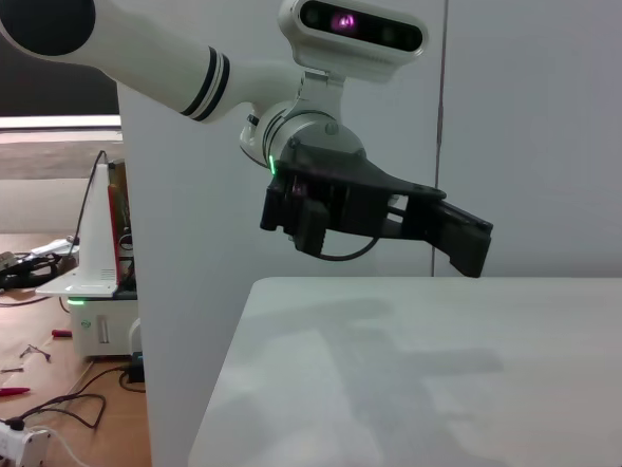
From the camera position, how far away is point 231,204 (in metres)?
0.767

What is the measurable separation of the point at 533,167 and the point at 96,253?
5.839 feet

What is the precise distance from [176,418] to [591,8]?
698mm

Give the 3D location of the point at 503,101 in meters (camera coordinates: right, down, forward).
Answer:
(0.211, -0.144, 0.707)

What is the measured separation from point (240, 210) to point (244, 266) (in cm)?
7.1

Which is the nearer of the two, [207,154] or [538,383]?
[538,383]

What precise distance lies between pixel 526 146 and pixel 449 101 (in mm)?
100

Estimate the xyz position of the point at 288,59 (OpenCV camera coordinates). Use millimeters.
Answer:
(-25, -194, 715)

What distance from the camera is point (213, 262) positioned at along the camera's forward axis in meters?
0.790

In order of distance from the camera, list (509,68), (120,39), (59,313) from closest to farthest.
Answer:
(120,39)
(509,68)
(59,313)

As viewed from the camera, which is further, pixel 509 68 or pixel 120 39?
pixel 509 68

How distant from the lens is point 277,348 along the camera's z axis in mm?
581

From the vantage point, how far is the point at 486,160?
0.725 metres

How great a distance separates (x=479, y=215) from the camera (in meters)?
0.743

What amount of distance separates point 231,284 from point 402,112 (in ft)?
0.964

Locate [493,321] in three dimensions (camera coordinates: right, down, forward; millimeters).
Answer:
(181, 88, 637)

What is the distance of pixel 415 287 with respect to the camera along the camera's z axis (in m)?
0.722

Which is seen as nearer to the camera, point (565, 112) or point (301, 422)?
point (301, 422)

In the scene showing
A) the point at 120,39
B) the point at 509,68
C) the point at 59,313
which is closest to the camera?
the point at 120,39

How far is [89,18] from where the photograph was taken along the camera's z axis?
1.332ft

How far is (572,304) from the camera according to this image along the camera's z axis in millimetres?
675

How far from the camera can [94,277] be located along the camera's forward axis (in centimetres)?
222.8

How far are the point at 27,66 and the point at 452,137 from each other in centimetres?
531.8
